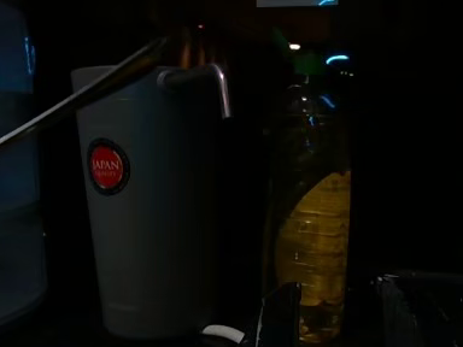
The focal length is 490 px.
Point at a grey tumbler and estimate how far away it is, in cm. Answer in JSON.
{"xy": [147, 137], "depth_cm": 38.6}
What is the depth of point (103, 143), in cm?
39.1
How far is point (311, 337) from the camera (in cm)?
45.0
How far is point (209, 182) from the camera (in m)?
0.425
